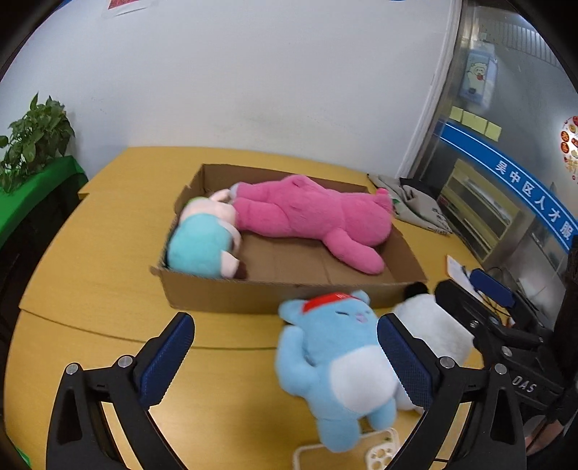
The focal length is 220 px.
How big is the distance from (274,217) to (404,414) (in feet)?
1.299

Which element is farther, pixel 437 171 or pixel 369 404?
pixel 437 171

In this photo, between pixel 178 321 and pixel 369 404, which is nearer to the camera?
pixel 178 321

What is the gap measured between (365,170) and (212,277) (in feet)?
3.010

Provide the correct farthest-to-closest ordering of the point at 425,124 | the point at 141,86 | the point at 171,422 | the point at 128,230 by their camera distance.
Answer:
the point at 425,124 → the point at 141,86 → the point at 128,230 → the point at 171,422

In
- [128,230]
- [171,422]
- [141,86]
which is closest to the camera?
[171,422]

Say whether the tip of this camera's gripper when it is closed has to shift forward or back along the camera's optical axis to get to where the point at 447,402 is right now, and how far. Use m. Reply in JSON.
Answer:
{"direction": "back", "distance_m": 0.087}

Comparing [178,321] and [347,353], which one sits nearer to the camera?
[178,321]

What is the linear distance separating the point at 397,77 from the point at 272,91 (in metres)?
0.531

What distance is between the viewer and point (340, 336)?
21.1 cm

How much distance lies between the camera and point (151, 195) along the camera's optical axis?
45.7 cm

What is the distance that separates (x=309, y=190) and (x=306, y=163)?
1.611ft

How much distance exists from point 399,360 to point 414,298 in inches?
10.07

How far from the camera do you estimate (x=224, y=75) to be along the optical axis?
584mm

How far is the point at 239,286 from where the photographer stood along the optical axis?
9.72 inches

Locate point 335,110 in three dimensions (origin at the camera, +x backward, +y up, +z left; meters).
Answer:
(-0.735, 0.534, -0.191)

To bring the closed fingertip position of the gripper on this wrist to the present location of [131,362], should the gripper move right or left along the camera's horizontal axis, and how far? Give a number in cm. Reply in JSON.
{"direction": "left", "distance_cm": 5.8}

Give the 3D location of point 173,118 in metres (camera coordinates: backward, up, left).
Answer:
(-0.649, 0.482, 0.422)

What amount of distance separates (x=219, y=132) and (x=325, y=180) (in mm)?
488

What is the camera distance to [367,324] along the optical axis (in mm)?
219

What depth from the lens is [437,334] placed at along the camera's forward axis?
22.1 centimetres

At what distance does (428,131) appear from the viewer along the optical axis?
0.802m

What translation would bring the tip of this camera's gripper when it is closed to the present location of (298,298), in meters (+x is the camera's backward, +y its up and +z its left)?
(-0.147, -0.030, -0.016)

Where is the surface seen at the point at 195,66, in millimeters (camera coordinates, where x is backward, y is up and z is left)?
(-533, 628, 315)

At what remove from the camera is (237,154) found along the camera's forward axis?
0.749 meters

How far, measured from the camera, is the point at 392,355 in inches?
3.41

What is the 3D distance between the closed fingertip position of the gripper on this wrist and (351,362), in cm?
11.9
